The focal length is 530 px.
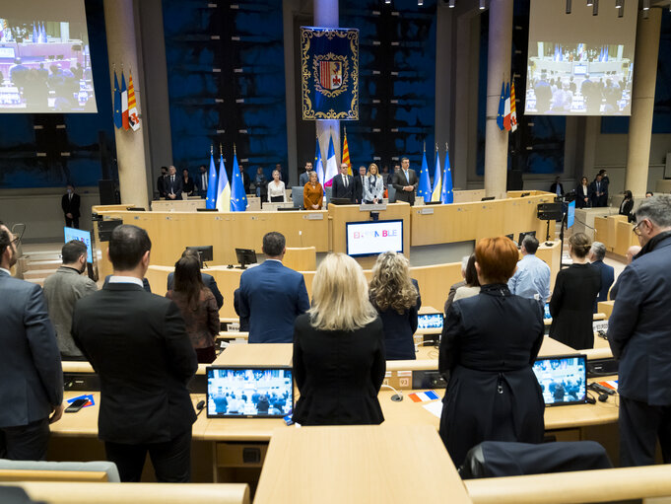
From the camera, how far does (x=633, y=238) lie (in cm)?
1164

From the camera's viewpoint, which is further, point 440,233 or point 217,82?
point 217,82

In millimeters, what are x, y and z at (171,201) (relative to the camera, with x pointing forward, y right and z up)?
(11152, -3440, 1057)

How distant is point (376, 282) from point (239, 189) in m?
7.99

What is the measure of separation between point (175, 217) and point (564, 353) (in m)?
6.92

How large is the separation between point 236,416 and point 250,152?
13163 mm

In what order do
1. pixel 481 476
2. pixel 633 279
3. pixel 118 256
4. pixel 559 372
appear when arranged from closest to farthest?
pixel 481 476
pixel 118 256
pixel 633 279
pixel 559 372

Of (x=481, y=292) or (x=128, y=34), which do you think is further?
(x=128, y=34)

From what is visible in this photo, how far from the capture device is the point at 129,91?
11.8 meters

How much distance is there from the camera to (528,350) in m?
2.29

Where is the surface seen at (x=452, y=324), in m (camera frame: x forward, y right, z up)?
(2.27, 0.50, -0.31)

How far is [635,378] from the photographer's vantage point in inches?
100

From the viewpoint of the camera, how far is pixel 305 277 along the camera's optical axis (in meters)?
7.13

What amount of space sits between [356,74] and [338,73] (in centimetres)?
51

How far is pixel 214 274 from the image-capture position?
294 inches

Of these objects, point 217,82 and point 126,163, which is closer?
point 126,163

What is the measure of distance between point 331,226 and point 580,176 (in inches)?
484

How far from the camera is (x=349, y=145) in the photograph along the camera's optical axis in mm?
15943

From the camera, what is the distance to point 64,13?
11.0 metres

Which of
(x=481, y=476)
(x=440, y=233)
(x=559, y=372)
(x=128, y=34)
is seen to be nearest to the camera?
(x=481, y=476)

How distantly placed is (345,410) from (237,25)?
14.4 metres

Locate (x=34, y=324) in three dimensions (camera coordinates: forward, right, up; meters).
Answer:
(2.33, -1.32, -0.32)

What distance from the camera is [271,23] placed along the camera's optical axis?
1489 cm
